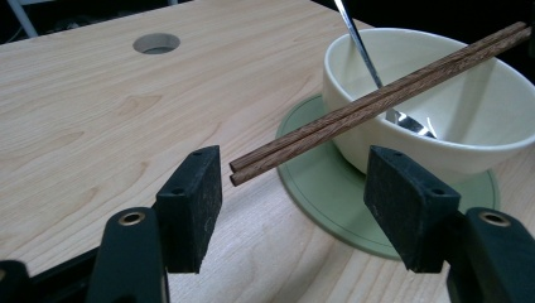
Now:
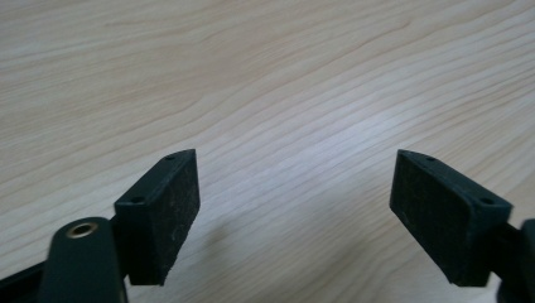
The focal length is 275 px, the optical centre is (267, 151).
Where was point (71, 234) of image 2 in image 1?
on the gripper
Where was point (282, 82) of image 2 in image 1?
out of view
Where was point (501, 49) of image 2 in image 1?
out of view
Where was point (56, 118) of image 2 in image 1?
out of view
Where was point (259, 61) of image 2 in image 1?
out of view
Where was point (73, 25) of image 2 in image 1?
out of view
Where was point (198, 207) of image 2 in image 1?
on the gripper
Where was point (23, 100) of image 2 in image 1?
out of view
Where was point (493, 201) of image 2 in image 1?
on the gripper
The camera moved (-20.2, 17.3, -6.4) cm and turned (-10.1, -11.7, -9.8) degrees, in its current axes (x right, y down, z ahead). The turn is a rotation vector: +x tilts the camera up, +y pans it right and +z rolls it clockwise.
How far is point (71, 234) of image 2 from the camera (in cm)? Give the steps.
Same point in image 1: it moves with the camera, so can't triangulate
Estimated depth ≈ 6.1 cm
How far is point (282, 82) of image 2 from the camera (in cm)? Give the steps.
Same point in image 1: out of view, so can't triangulate
Estimated depth ≈ 16.2 cm
